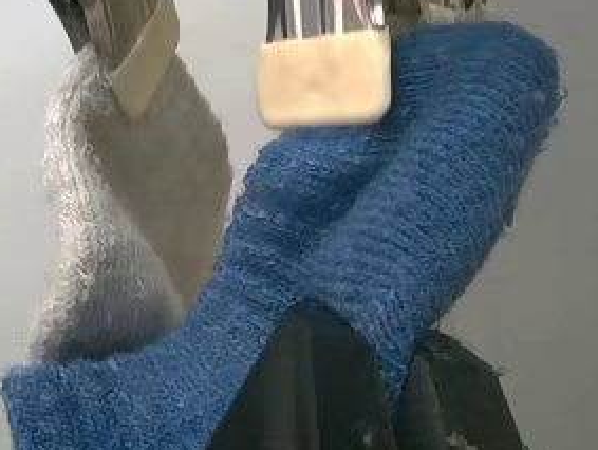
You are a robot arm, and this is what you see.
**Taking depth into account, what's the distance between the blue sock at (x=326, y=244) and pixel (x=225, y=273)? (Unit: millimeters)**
Estimated: 18 millimeters.

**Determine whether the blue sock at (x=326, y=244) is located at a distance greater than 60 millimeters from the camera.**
Yes.

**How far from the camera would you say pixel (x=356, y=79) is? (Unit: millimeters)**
106 millimeters or so.

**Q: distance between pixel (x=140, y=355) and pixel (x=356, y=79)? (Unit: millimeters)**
Straight line: 47 millimeters.

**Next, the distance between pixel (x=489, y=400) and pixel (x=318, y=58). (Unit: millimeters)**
I get 49 millimeters.

